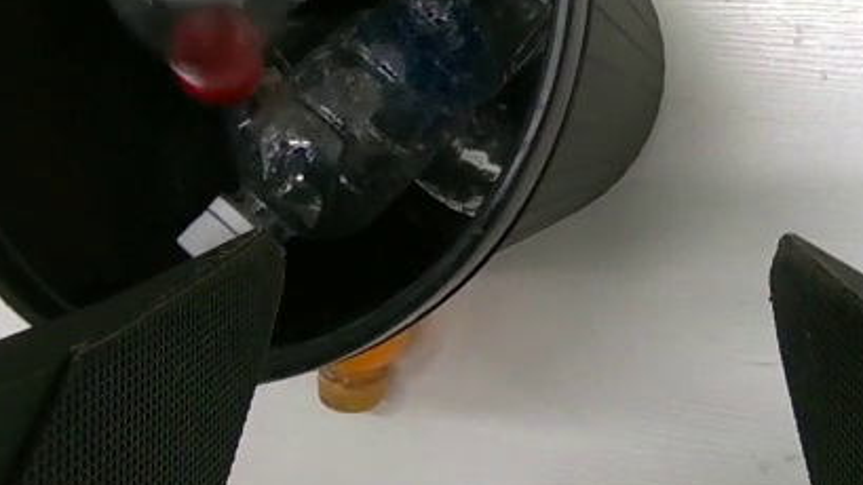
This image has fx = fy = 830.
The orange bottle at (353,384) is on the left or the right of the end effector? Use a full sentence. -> In the photo, the orange bottle at (353,384) is found to the left of the gripper.
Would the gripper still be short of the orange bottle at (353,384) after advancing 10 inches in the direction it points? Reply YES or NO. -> NO
